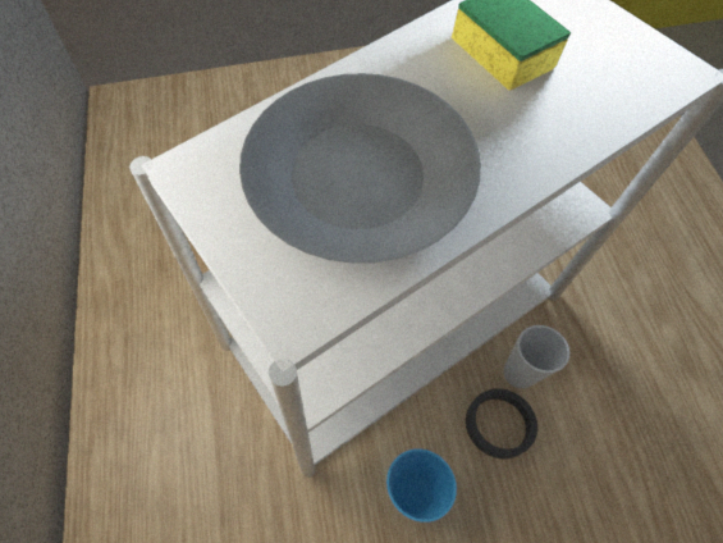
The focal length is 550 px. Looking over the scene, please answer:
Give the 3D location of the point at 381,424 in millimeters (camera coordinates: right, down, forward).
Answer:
(28, 228, 833)

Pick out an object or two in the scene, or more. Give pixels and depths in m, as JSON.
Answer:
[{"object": "sponge", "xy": [509, 35], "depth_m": 0.506}, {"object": "plate", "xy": [360, 168], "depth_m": 0.476}, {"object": "cup", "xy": [421, 486], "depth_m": 0.792}]

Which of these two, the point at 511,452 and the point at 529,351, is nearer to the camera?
the point at 511,452

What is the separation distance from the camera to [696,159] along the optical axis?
1.095 meters

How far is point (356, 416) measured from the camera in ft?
2.688

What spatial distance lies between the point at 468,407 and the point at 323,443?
0.730 feet

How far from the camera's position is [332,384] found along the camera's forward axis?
24.21 inches

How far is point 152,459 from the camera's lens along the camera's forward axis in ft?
2.585

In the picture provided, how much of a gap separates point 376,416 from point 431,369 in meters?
0.113

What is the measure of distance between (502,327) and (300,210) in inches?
21.28

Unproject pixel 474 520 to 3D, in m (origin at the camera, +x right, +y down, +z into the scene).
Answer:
(0.151, 0.341, 0.779)

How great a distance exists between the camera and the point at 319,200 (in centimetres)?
45.9

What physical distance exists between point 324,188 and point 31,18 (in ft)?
2.618

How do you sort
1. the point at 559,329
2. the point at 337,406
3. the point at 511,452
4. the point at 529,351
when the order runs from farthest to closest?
the point at 559,329 → the point at 529,351 → the point at 511,452 → the point at 337,406

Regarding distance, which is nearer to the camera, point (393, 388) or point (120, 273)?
point (393, 388)

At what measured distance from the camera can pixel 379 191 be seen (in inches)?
18.33

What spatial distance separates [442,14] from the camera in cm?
57.8

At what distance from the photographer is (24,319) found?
2.406 ft
